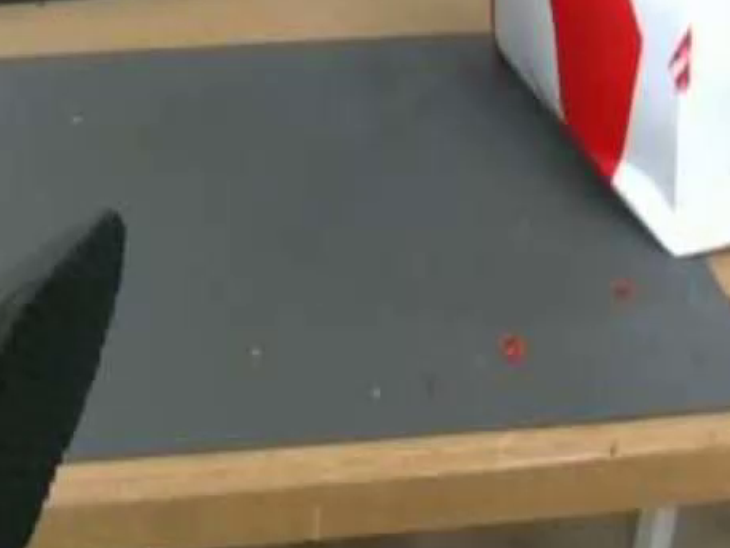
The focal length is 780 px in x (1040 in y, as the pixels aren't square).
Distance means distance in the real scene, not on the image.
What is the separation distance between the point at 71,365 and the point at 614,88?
1.114 feet

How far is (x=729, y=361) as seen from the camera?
32.9 centimetres

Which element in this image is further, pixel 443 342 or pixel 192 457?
pixel 443 342

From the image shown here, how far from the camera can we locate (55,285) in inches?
3.94

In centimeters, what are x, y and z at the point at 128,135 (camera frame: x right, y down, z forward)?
(-15.8, -7.0, 52.0)

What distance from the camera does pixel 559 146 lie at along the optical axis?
0.49 metres

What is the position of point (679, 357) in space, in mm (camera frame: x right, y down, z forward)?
(136, 27, 332)

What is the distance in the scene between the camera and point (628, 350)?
13.26 inches

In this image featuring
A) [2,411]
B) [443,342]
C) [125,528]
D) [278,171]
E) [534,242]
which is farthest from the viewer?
[278,171]

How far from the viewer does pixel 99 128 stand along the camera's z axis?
1.724 ft

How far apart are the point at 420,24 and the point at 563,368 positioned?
1.297 feet

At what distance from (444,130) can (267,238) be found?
0.15 metres

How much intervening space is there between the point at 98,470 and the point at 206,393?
49mm

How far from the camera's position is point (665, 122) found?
1.223 feet

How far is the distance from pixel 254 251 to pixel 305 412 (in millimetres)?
108

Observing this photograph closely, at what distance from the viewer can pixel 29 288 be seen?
3.82 inches

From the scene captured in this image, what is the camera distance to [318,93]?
0.57m

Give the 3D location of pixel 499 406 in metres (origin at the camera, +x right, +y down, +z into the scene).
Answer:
(0.055, 0.040, 0.316)

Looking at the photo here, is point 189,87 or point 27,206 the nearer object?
point 27,206

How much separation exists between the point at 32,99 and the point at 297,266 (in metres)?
0.28

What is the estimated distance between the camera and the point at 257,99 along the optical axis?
1.831ft

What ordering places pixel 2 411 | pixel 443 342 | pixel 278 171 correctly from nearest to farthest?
pixel 2 411 → pixel 443 342 → pixel 278 171

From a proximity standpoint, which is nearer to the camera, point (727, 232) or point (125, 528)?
point (125, 528)
